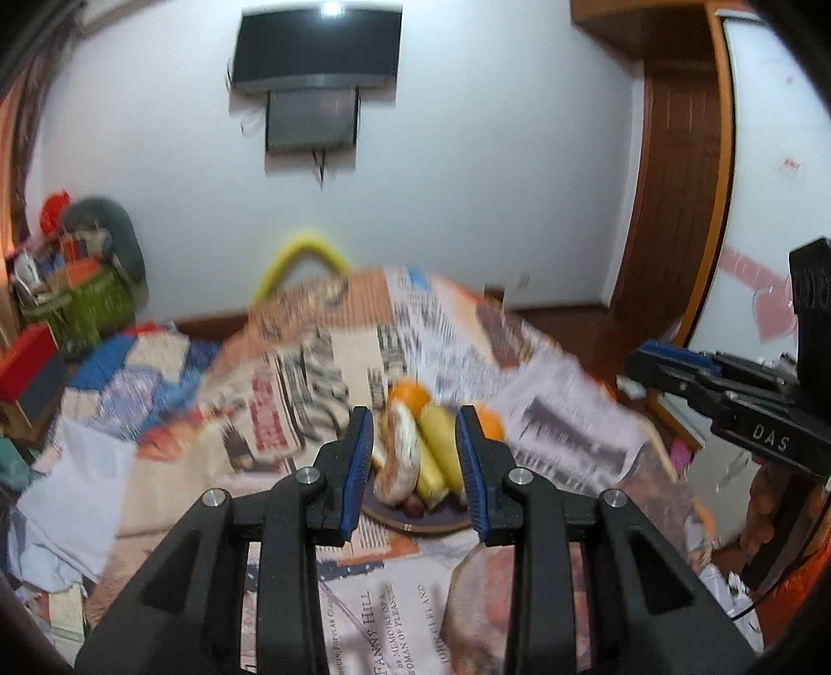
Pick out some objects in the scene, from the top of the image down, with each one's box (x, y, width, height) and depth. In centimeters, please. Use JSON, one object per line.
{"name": "yellow curved tube", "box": [252, 234, 98, 70], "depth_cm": 137.3}
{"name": "white cloth", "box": [124, 332, 66, 52], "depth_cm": 71.9}
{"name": "orange fruit", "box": [388, 379, 44, 41], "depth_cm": 37.1}
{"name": "orange fruit", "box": [474, 402, 31, 39], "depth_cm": 33.5}
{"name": "white brown banana", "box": [373, 402, 48, 104], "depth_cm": 27.3}
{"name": "yellow banana", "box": [419, 403, 47, 101], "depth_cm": 31.8}
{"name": "dark round plate", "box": [362, 469, 108, 66], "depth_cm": 27.8}

